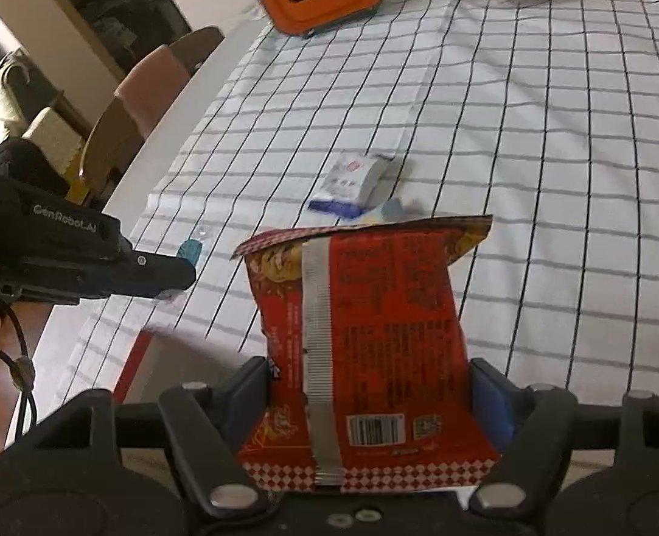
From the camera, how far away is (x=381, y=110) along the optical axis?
51.1 centimetres

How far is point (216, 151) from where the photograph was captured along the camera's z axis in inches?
23.67

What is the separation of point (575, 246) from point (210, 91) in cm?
61.9

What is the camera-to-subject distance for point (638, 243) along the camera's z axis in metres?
0.310

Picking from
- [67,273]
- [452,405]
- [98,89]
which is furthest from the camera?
[98,89]

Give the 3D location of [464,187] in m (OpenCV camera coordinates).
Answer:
(0.126, -0.076, 0.409)

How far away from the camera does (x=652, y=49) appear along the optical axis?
399mm

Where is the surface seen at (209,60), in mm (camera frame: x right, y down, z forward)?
(-239, -395, 788)

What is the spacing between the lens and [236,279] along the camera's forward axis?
18.24 inches

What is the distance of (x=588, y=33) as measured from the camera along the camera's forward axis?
0.453 metres

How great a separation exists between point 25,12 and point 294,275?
2.376 m

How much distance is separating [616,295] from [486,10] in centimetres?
46.9

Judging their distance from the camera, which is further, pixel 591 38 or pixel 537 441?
pixel 591 38

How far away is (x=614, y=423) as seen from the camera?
73mm

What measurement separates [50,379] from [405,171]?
52.1 centimetres

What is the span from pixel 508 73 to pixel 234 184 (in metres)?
0.356

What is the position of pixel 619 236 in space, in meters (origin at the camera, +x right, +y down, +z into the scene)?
(0.240, -0.026, 0.321)

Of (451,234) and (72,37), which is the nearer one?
(451,234)

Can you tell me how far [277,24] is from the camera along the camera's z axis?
2.093 feet

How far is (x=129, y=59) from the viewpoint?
309.5 cm

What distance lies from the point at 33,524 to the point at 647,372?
0.348 meters

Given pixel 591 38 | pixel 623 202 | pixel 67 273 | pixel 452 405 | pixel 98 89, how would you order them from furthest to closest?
pixel 98 89
pixel 591 38
pixel 623 202
pixel 67 273
pixel 452 405

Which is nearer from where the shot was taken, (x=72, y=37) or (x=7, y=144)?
(x=7, y=144)
